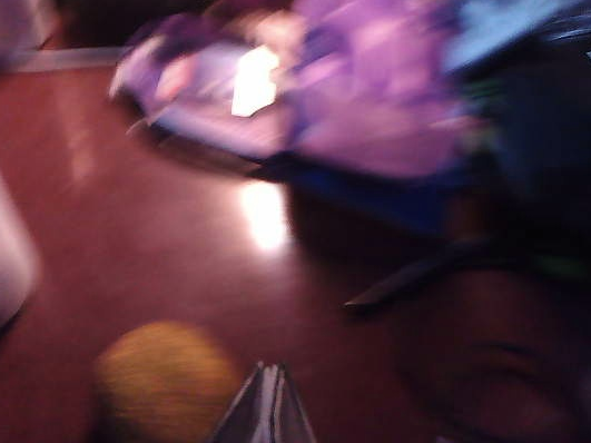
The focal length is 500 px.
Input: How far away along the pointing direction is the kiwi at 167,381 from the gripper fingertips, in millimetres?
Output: roughly 71 mm
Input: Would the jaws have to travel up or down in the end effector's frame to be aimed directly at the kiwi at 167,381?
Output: down
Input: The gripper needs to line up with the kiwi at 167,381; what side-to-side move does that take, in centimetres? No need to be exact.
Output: left 5 cm
